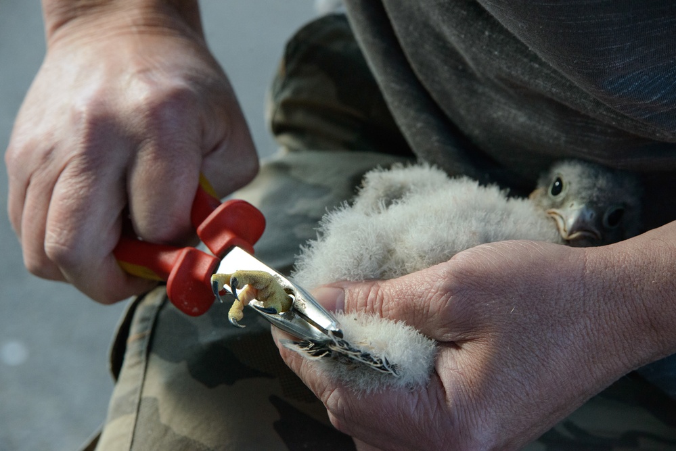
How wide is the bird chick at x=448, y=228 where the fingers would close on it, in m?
About 0.102 metres across.
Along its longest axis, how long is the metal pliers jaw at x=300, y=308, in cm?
Estimated 5.7 centimetres.
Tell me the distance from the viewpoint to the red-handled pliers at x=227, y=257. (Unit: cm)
It's 42.9 centimetres away.
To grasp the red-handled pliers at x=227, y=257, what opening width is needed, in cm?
I'd say 5.6 centimetres.
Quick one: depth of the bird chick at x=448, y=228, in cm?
Maybe 42.8 centimetres.
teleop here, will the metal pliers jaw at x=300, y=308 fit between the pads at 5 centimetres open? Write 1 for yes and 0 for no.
1
